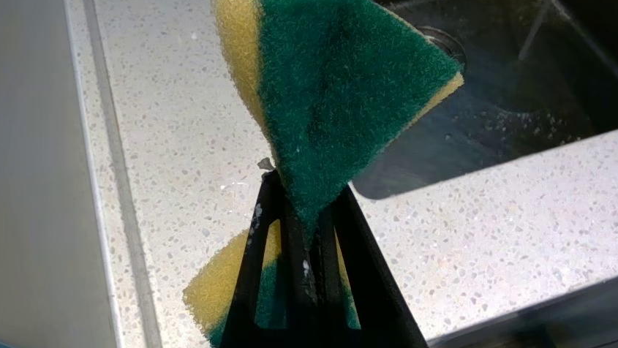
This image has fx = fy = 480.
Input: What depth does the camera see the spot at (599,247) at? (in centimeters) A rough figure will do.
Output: 34 centimeters or so.
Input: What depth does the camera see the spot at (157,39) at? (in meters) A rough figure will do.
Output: The camera is 0.42 meters from the spot at (157,39).
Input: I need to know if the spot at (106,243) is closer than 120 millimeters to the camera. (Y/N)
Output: N.
